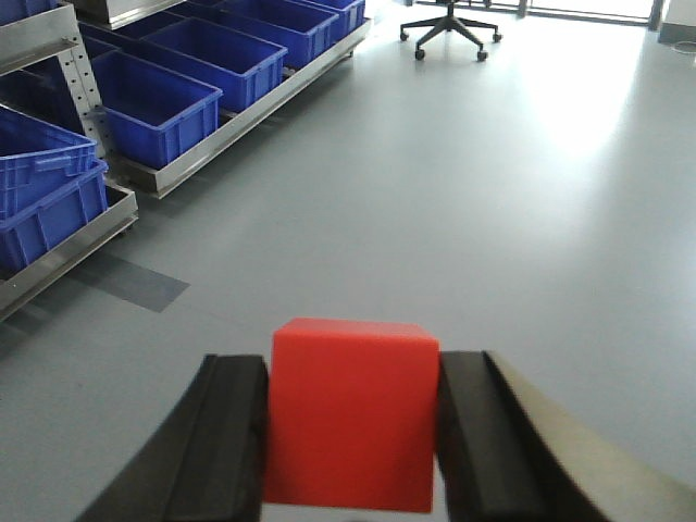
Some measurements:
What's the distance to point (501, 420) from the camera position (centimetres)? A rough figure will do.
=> 10
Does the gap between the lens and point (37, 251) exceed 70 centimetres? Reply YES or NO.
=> YES
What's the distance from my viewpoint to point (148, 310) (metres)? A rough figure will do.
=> 1.55
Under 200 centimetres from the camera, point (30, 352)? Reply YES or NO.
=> YES
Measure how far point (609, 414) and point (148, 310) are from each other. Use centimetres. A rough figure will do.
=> 123
